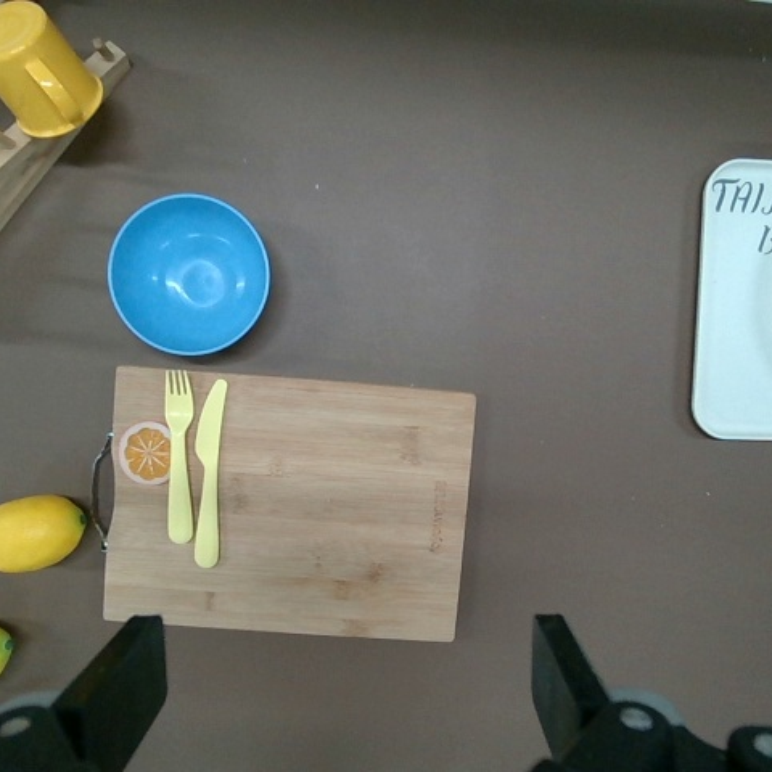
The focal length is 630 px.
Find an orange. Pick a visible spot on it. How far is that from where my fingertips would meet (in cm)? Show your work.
Where the fingertips would meet: at (350, 628), depth ≈ 16.4 cm
Orange: at (147, 441), depth ≈ 56.5 cm
Ahead = object depth - fingertip depth = 56.5 - 16.4 = 40.1 cm
Right of the fingertips ≈ -21.0 cm
Down from the fingertips ≈ -1.8 cm
Total distance = sqrt(ahead^2 + right^2 + down^2) = sqrt(40.1^2 + (-21.0)^2 + (-1.8)^2) = 45.3 cm
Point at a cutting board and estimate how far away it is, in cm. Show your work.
Location: (346, 475)
Edge pixels: (114, 492), (465, 518)
Apparent size = sqrt((465 - 114)^2 + (518 - 492)^2) = 352 px
Physical size ≈ 32.5 cm
Depth = focal length * physical size / apparent size = 630 * 32.5 / 352 = 58.2 cm
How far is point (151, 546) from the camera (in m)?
0.575
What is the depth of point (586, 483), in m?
0.601
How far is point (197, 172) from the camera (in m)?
0.568
